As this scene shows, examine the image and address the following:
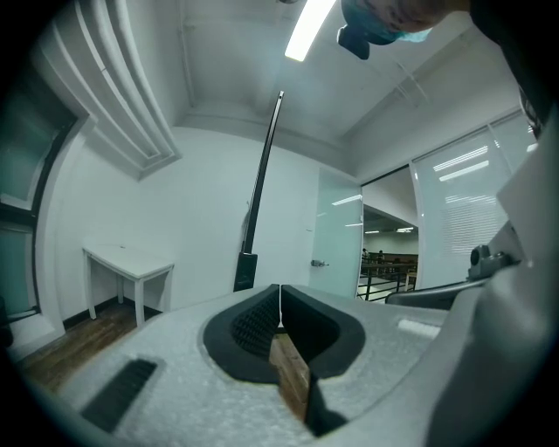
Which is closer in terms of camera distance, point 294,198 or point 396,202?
point 294,198

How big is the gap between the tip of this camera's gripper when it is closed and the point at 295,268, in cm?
157.1

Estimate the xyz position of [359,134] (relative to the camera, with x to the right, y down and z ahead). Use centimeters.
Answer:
(162.5, -177.1, 216.9)

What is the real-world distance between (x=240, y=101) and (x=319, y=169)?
5.987 ft

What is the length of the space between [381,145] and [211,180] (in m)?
2.641

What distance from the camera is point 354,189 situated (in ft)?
6.619

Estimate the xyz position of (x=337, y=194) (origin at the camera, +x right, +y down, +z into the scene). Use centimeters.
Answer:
(88.3, -41.6, 190.0)

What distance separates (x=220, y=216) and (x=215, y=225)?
12.5 cm

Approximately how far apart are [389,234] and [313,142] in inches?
176.36

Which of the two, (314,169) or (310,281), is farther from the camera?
(314,169)

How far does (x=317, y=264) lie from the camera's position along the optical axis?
1.595 metres

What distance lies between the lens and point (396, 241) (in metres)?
3.898

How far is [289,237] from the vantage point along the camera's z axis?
1.612m

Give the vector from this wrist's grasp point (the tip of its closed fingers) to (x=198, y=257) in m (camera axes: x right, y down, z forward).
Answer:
(-0.912, 0.356, 1.200)

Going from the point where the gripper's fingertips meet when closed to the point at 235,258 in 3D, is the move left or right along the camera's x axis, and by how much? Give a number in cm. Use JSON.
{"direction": "left", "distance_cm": 50.9}

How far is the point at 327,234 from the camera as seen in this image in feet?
5.729

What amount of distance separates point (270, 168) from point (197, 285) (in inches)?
66.66

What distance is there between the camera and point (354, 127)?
2069mm

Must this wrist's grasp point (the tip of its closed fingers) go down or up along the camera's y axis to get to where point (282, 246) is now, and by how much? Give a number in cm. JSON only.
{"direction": "down", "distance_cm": 25.3}

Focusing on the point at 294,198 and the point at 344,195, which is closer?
the point at 294,198

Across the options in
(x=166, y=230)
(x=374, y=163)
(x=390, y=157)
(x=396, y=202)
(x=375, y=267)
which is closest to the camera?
(x=166, y=230)

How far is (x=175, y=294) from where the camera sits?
1.169 m

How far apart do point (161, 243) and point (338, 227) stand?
2.298 m

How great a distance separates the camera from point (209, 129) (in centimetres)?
158.5

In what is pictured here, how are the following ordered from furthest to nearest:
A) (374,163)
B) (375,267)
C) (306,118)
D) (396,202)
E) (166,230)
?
(396,202)
(375,267)
(306,118)
(374,163)
(166,230)

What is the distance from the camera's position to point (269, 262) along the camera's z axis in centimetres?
151.0

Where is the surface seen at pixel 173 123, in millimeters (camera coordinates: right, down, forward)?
(-1570, -1449, 1356)
